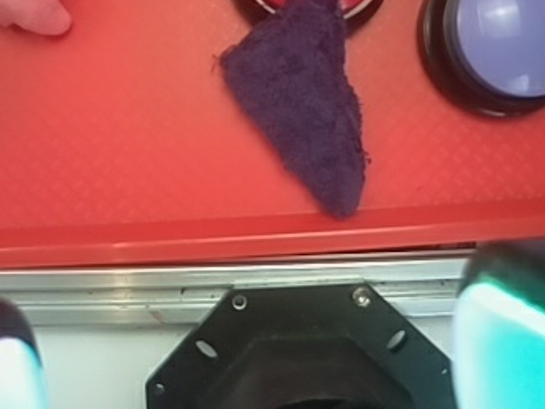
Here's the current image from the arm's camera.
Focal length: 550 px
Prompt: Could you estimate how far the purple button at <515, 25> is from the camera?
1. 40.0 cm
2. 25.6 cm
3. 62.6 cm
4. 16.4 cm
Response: 2

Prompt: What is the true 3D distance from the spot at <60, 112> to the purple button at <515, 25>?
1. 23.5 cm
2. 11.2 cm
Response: 1

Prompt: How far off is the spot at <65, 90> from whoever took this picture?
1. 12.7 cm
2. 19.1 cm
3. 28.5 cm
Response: 3

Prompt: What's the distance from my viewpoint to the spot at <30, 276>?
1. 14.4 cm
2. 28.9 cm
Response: 2

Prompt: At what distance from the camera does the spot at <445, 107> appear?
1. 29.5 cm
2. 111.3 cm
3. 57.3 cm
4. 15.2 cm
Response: 1

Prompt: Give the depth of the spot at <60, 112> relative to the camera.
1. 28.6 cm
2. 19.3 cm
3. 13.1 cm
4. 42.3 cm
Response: 1

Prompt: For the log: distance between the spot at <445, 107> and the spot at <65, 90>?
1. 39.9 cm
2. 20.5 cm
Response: 2

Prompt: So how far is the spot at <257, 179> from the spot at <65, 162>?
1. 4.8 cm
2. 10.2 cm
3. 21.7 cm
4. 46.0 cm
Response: 2

